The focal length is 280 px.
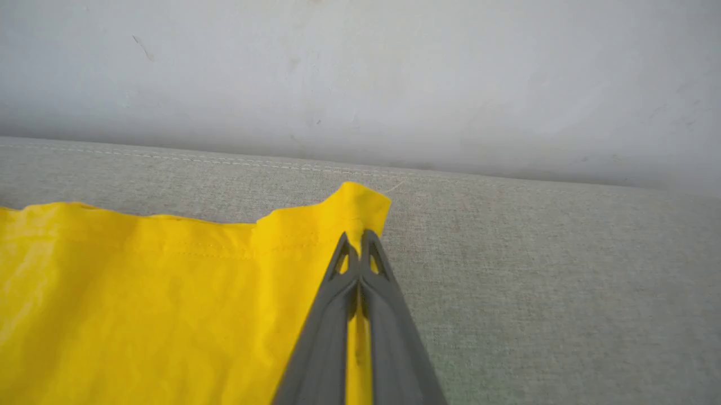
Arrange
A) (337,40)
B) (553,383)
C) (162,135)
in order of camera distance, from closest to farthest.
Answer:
(553,383), (337,40), (162,135)

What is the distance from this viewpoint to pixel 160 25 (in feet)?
0.645

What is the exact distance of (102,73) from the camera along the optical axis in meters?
0.210

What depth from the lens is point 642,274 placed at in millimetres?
161

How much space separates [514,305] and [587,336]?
4.0 centimetres

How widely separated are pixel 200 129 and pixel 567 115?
31.3 cm

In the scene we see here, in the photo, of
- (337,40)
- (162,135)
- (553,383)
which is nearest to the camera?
(553,383)

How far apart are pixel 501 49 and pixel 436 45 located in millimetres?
48

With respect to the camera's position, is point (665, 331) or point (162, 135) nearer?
point (665, 331)

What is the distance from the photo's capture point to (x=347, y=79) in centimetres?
20.1

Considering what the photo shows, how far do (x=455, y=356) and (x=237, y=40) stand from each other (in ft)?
0.797

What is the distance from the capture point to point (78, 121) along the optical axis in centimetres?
25.4

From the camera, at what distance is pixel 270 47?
200mm

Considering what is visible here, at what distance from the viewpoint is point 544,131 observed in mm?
228

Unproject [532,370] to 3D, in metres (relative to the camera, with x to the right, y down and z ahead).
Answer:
(0.082, 0.081, 0.128)

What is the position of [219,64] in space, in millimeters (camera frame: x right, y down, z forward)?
(-104, -101, 204)

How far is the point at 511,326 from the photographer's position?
0.453ft

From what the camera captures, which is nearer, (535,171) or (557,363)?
(557,363)

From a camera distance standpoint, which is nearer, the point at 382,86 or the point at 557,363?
the point at 557,363

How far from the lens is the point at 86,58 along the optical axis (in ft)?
0.671

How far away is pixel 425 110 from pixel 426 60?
35mm

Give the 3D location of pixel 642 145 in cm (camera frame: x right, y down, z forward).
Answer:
(25.1, -4.8, 23.5)

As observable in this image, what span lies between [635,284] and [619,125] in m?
0.141
